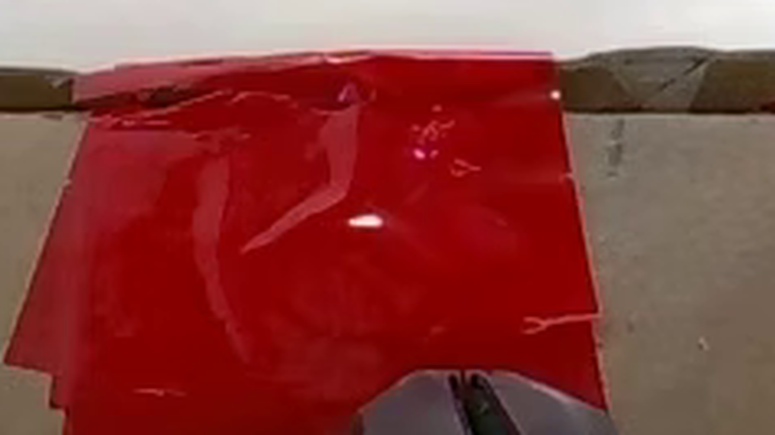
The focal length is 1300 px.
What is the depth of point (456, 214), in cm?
11.9
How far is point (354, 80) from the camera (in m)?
0.129
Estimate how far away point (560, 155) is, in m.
0.125
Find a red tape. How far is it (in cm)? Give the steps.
Position in the image: (286, 237)
Endpoints: (31, 290), (582, 246)
Size in the image = √((582 − 31)² + (290 − 246)²) = 553 px
True size ≈ 4.9 cm
Depth = focal length × true size ÷ size in the image = 1300 × 4.9 ÷ 553 = 11.5 cm
